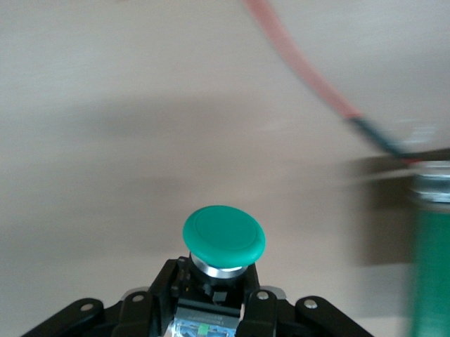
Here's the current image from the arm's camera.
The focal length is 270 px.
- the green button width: 1.4 inches
